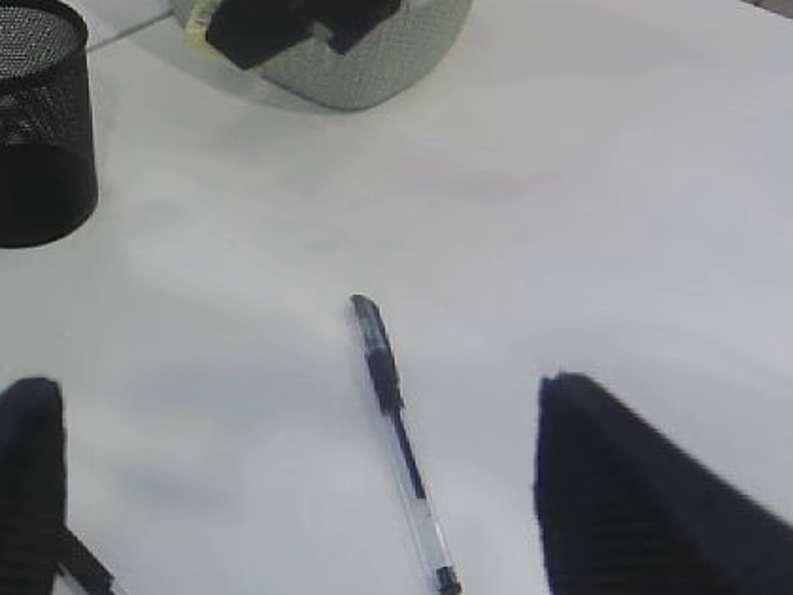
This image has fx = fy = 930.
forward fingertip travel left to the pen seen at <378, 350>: 28 cm
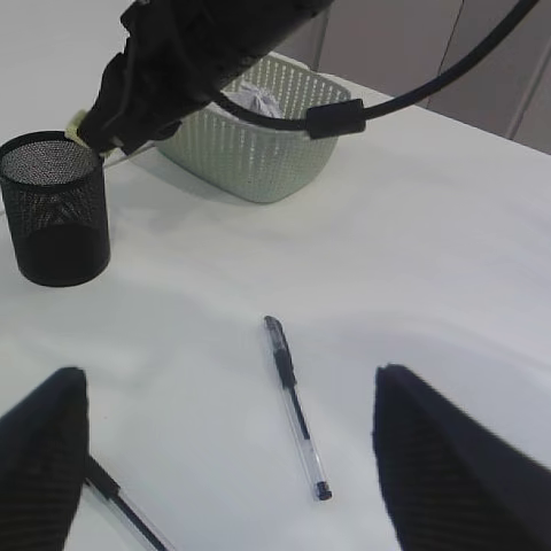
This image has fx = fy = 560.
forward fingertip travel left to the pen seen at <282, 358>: 27 cm
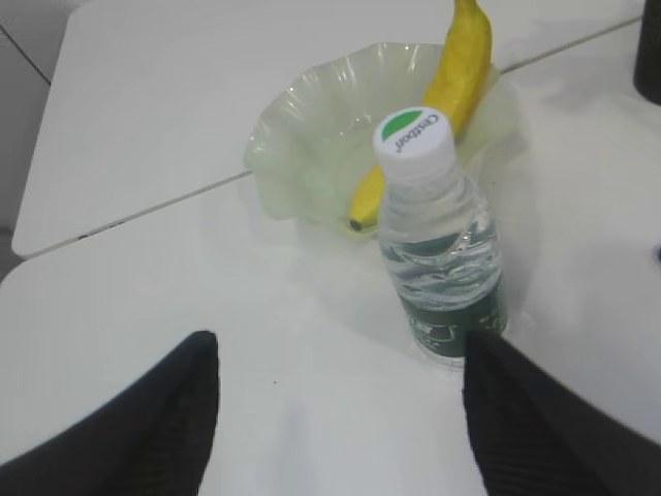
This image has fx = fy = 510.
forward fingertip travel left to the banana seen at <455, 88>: 31 cm
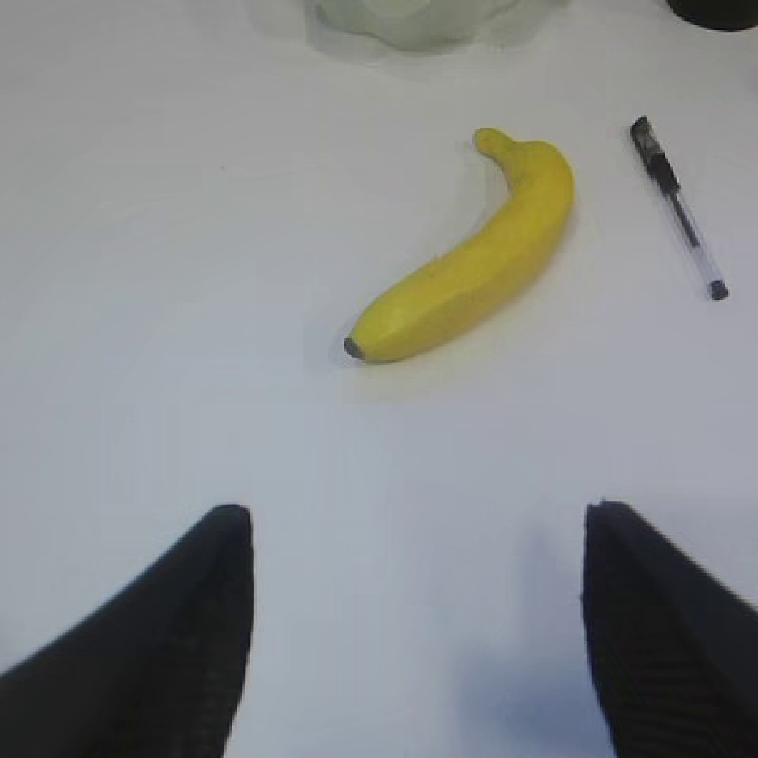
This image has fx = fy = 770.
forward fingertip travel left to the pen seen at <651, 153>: 41 cm
